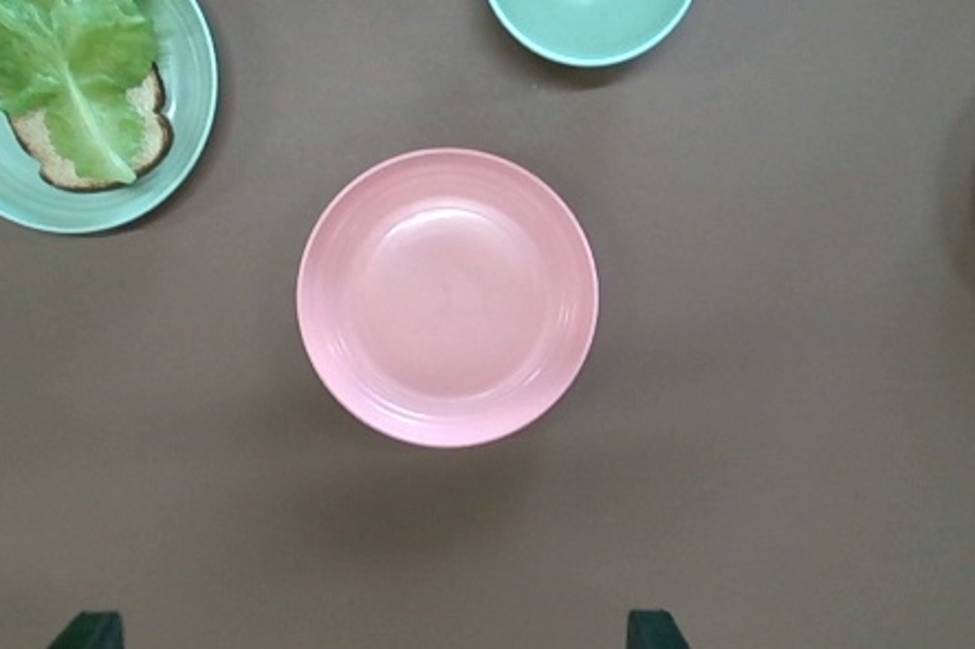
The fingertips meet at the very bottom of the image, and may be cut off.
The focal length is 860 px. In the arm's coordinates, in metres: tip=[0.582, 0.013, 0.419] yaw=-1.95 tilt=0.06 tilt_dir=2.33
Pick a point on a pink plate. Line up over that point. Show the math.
Pink plate: pixel (447, 278)
Going straight down, the gripper lands at: (432, 313)
Error right in the picture: about 0.011 m
Error up in the picture: about 0.024 m
Picture right, in the arm's axes = (cos(yaw), sin(yaw)) = (cos(-1.95), sin(-1.95)) = (-0.370, -0.929)
Picture up, in the arm's axes = (-sin(yaw), cos(yaw)) = (0.929, -0.370)
Move = error right * picture right + error up * picture up = 0.011 * (-0.370, -0.929) + 0.024 * (0.929, -0.370) = (0.018, -0.019) m
New position = tip + move = (0.582, 0.013) + (0.018, -0.019) = (0.600, -0.006) m
Length of the move = sqrt(0.018^2 + (-0.019)^2) = 0.026 m
Lined up to begin with (within 0.02 m)? 0.026 >= 0.02, so no
